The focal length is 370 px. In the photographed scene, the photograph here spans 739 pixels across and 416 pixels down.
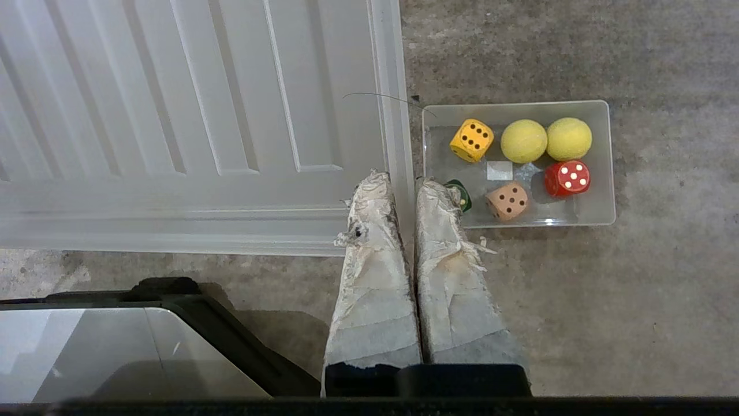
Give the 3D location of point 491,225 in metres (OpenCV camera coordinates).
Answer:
(0.187, 0.022, 0.576)

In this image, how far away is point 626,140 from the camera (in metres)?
0.609

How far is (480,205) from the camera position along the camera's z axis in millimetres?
603

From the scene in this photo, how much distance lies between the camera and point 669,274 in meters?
0.595

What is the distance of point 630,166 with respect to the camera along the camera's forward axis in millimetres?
606

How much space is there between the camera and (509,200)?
56.1 centimetres

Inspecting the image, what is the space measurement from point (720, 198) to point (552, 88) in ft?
1.062

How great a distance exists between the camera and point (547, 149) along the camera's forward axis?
577mm

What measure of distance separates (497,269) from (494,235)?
0.183ft

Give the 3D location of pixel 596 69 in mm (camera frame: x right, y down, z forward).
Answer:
(378, -239, 618)

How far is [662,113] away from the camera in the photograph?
0.609m

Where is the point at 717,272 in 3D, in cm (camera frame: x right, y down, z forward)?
(55.9, 9.8, 59.3)

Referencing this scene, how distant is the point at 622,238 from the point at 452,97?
0.361 meters

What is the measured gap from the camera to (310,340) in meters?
0.618

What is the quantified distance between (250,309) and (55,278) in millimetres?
355

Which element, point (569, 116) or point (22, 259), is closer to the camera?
point (569, 116)

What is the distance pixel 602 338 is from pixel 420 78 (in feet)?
1.710

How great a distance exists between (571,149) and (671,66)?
0.839 feet

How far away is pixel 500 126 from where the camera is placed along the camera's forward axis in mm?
588
